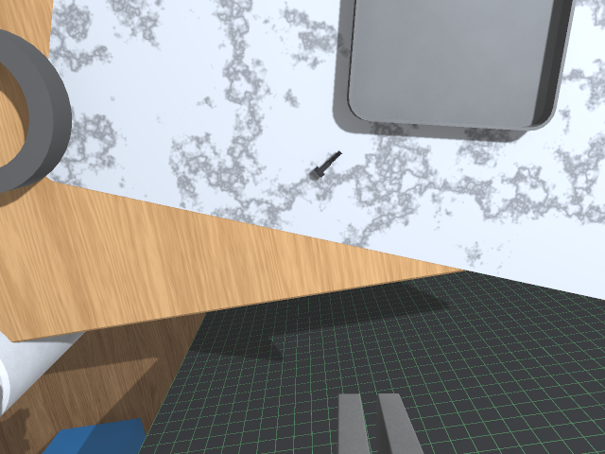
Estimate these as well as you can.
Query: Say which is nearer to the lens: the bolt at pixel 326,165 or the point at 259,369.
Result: bolt at pixel 326,165
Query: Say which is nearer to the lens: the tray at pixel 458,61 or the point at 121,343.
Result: tray at pixel 458,61
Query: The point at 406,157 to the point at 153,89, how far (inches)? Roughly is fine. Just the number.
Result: 7
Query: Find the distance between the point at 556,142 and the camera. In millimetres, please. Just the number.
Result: 314
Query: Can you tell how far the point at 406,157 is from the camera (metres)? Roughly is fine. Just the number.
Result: 0.32
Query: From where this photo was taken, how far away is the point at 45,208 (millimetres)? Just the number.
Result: 327
